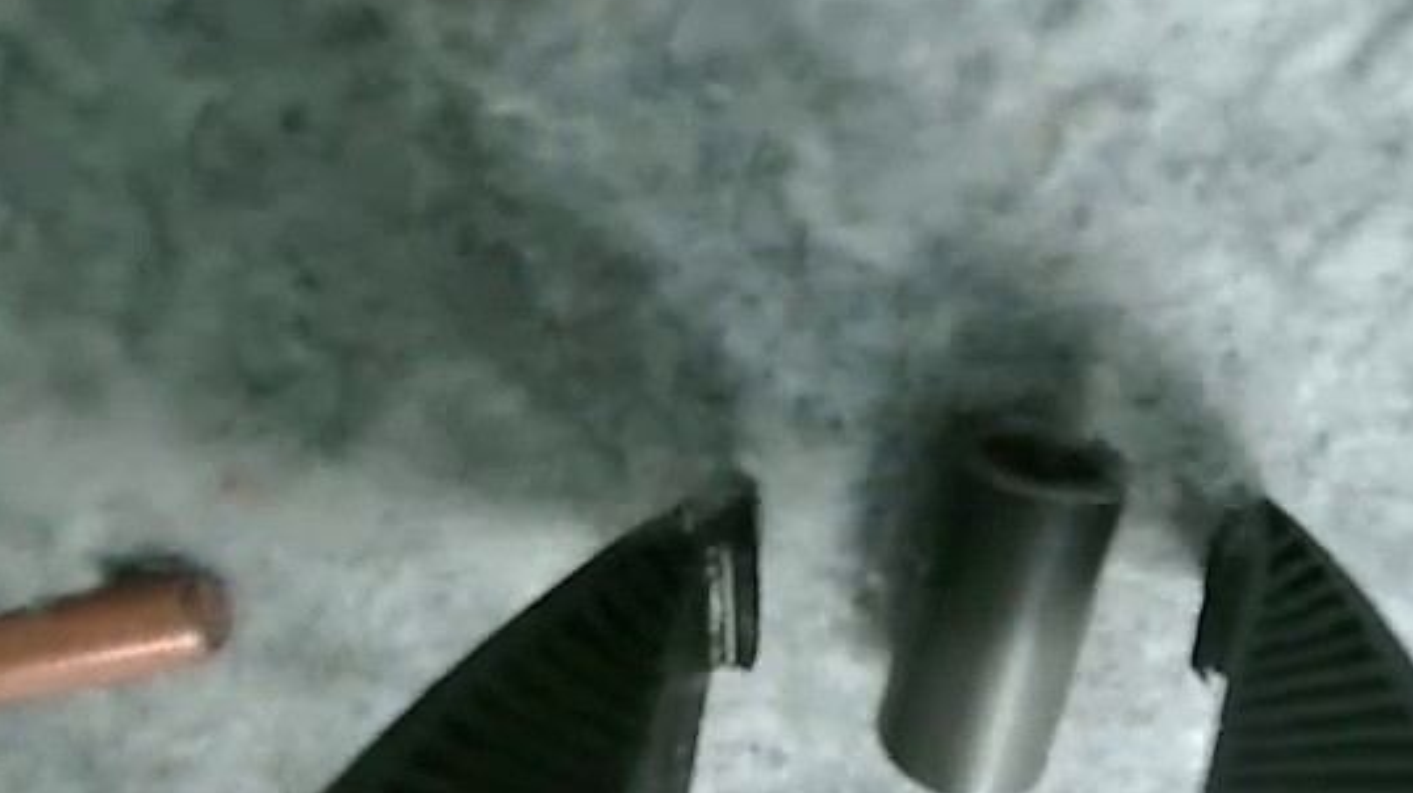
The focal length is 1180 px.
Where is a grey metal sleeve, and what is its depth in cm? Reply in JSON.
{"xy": [1030, 497], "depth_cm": 10.4}
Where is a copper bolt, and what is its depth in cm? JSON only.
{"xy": [145, 623], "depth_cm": 12.0}
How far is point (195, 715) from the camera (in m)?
0.129
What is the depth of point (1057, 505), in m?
0.104
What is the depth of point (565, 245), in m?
0.111
